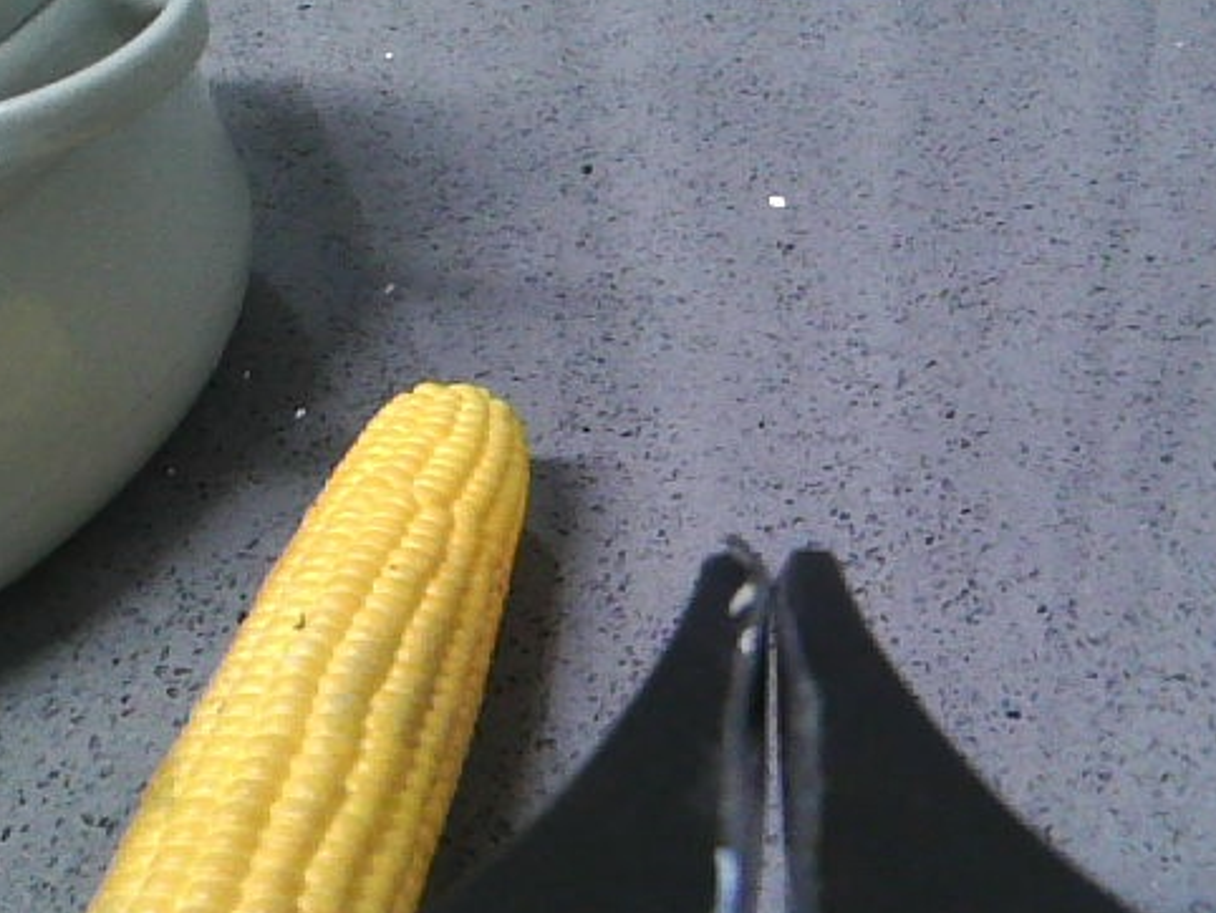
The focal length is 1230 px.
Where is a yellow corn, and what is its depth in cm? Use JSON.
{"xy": [293, 808], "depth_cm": 19.5}
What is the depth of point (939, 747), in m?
0.081
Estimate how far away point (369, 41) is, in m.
0.486
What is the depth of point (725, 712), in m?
0.085
